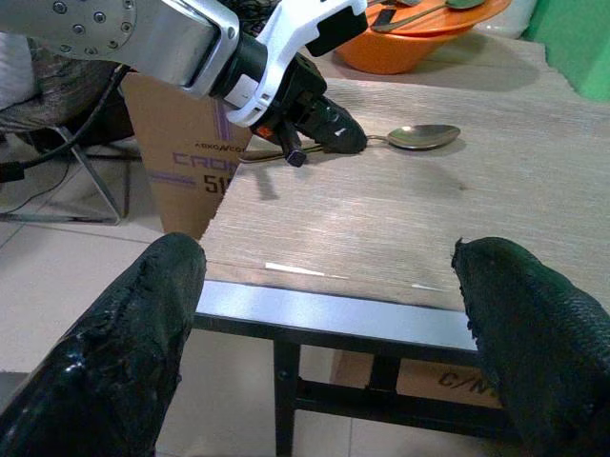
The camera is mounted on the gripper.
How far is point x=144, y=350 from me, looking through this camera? Point x=144, y=350 sits about 3 inches away.
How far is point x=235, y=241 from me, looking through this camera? Point x=235, y=241 sits about 10 inches away.
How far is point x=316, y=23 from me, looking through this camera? Point x=316, y=23 sits about 9 inches away.
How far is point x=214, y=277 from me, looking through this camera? Point x=214, y=277 sits about 9 inches away.
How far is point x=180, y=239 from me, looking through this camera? Point x=180, y=239 sits about 4 inches away.
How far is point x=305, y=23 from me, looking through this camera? Point x=305, y=23 sits about 9 inches away.
